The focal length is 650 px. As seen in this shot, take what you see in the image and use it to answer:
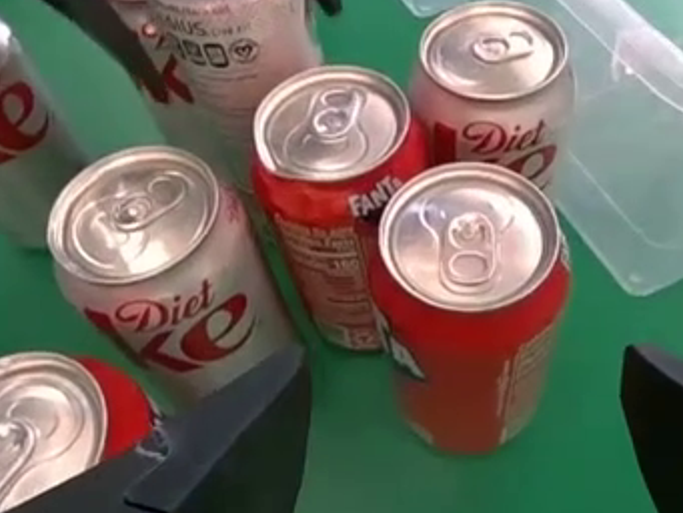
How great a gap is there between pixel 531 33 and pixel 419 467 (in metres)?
0.18

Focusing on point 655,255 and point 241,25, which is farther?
point 655,255

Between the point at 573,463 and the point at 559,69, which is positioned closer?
the point at 559,69

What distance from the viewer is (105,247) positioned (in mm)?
213

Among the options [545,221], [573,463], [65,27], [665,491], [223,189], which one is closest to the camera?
[665,491]

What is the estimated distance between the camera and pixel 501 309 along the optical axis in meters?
0.18

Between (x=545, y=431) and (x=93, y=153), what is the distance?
306 mm

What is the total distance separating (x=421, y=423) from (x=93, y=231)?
139 mm

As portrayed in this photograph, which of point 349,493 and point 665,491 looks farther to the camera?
point 349,493

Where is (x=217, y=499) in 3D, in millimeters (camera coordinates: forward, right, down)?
(69, -13, 25)

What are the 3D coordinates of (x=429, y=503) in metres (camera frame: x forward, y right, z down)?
(0.268, 0.037, 0.104)

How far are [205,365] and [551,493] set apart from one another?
0.15 m

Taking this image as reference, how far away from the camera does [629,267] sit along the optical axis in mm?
305

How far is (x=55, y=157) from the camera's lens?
334 mm

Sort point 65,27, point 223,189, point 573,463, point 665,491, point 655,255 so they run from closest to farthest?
point 665,491
point 223,189
point 573,463
point 655,255
point 65,27

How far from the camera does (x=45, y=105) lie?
0.32 meters

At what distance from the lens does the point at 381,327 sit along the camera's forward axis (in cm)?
21.1

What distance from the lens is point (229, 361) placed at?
246 mm

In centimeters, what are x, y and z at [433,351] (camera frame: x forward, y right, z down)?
(19.5, 2.8, 2.9)

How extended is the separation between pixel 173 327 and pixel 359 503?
11.5 centimetres

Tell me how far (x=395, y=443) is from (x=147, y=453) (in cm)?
22.4

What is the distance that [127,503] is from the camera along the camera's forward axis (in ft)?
0.20

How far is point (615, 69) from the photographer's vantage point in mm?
230
